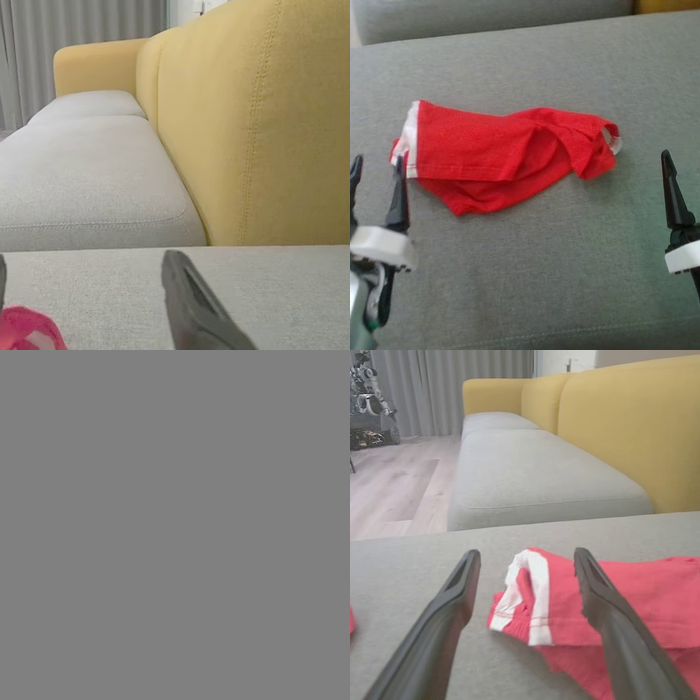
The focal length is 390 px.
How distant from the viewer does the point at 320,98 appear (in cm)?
55.8

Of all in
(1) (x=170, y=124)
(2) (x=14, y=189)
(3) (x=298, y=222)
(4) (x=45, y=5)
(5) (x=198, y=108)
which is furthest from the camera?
(4) (x=45, y=5)

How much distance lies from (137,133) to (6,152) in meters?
0.412

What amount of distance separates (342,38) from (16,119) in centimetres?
359.6

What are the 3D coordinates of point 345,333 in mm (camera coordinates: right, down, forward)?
(126, 119, 311)

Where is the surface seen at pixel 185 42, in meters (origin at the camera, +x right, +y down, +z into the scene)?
(0.018, -0.321, 1.040)

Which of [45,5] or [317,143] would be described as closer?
[317,143]

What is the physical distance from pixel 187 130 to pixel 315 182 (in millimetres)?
365

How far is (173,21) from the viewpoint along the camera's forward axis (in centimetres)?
327.6

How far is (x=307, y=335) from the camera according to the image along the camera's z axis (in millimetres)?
304

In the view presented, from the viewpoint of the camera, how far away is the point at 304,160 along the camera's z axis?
577 millimetres

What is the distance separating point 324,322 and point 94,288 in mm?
190

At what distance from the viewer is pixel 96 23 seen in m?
3.603

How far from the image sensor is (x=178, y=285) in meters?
0.092

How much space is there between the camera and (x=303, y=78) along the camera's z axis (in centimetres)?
55.1

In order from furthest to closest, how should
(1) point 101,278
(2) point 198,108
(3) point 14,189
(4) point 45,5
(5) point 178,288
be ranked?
(4) point 45,5, (2) point 198,108, (3) point 14,189, (1) point 101,278, (5) point 178,288

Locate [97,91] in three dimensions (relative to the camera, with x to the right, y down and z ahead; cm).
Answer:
(-55.9, -60.3, 285.9)

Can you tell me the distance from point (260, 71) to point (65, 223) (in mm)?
355

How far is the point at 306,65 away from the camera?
54.9cm

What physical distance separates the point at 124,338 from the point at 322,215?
15.95 inches

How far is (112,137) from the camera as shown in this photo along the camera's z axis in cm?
112.4

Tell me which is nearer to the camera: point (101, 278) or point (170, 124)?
point (101, 278)

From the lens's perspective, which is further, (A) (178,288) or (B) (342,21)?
(B) (342,21)
